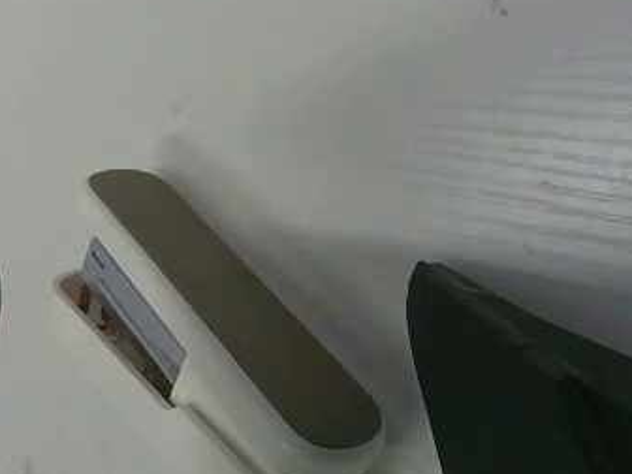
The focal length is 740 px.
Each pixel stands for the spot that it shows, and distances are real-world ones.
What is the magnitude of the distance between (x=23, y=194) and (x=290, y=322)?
146 mm

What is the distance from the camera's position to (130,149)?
0.222m

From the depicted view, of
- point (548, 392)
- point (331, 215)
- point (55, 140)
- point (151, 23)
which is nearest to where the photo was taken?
point (548, 392)

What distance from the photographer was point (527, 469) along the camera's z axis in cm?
10.1

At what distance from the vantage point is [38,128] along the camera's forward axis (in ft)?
0.858

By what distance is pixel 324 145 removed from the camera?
0.172 meters

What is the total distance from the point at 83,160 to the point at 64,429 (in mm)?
97

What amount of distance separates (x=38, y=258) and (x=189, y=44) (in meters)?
0.113

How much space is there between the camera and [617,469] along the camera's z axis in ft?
0.263

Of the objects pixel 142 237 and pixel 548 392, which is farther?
pixel 142 237

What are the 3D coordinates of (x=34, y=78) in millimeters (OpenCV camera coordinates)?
(-104, -59, 261)

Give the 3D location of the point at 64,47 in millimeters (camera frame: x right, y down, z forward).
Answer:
(-87, -66, 246)

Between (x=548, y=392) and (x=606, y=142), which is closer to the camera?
(x=548, y=392)

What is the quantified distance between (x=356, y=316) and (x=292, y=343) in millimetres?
16

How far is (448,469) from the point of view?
0.132m

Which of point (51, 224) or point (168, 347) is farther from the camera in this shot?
point (51, 224)

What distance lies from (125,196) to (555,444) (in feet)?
0.436

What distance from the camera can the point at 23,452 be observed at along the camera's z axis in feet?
0.929

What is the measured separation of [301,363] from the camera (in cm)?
16.5

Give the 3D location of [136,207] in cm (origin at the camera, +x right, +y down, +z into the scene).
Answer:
(-4.7, -0.8, 19.1)

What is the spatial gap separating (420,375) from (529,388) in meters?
0.049

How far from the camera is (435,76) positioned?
0.496 feet

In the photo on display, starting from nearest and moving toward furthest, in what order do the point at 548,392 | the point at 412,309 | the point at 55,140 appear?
1. the point at 548,392
2. the point at 412,309
3. the point at 55,140
